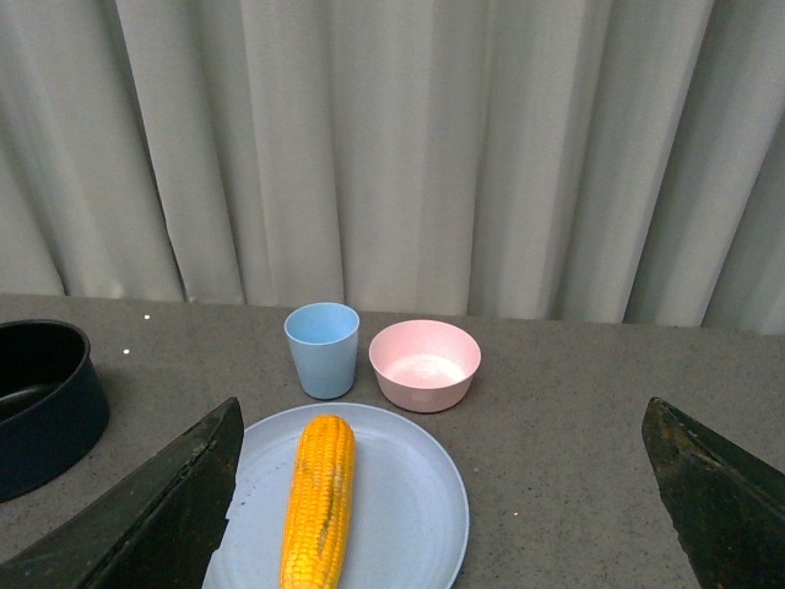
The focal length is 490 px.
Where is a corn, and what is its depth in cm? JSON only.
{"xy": [323, 481], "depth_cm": 36.9}
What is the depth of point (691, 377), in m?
0.558
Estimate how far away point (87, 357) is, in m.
0.455
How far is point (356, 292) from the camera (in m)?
0.680
